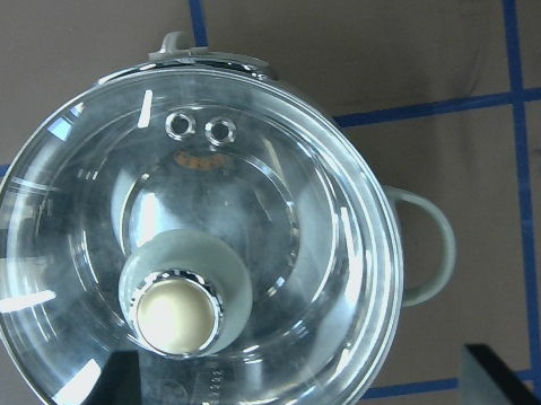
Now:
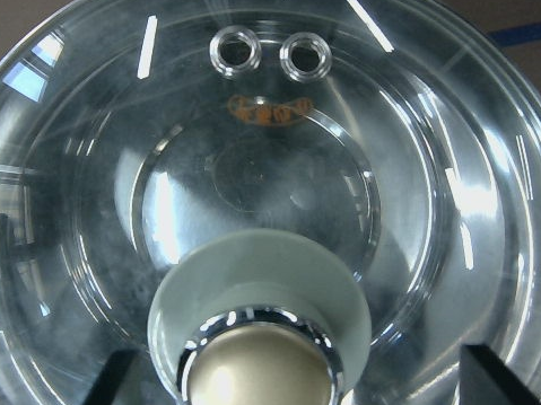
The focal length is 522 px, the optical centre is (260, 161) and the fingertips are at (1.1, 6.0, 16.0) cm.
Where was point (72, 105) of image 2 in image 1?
[84, 148]
